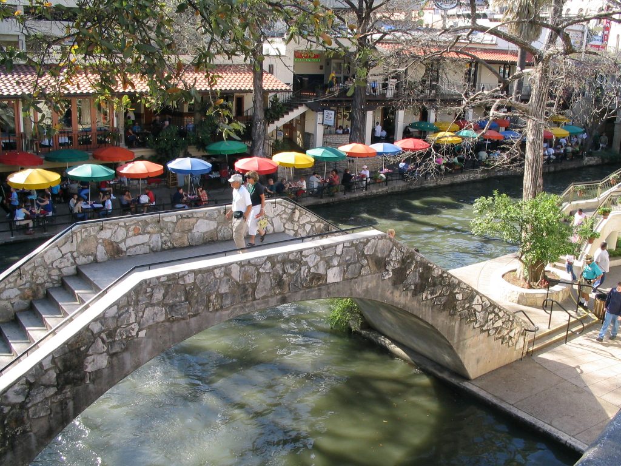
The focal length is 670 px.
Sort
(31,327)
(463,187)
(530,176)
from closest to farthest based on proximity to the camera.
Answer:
(31,327) < (530,176) < (463,187)

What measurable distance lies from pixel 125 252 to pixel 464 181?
2580cm

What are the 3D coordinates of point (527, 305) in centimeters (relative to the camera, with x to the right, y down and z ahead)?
(534, 178, 1636)

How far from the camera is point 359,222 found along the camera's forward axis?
2636 centimetres

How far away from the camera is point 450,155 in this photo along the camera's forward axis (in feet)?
112

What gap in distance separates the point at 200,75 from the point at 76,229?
21.5m

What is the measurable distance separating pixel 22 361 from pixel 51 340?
1.29 feet

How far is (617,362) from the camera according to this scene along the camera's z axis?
1411 cm

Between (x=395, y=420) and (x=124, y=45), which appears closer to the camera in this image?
(x=124, y=45)

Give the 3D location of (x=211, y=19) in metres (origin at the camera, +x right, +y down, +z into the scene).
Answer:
(-1.32, -2.85, 8.91)

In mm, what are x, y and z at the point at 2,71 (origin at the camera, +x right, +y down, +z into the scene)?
(-11531, -6032, 24938)

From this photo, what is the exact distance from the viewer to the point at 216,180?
29891 mm

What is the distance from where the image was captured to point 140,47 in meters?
8.78

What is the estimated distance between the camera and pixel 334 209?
2794 centimetres

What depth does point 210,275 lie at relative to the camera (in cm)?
906

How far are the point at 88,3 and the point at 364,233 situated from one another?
5.84 m

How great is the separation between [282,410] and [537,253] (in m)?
7.28

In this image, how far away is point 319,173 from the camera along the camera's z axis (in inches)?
1288

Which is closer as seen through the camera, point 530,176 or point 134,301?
point 134,301

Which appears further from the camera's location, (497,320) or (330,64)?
(330,64)

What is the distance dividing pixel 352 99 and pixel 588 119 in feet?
54.8

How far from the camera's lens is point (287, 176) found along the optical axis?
99.5 feet

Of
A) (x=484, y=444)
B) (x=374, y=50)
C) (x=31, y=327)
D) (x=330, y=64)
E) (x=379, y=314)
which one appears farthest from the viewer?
(x=330, y=64)
